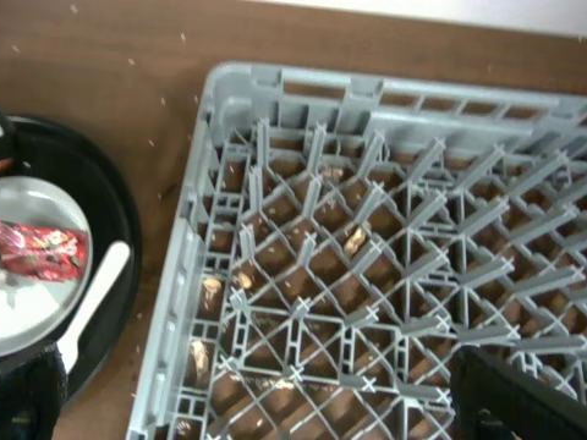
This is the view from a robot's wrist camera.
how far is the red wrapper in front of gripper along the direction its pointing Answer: 281 mm
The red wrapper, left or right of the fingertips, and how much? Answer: 217 mm left
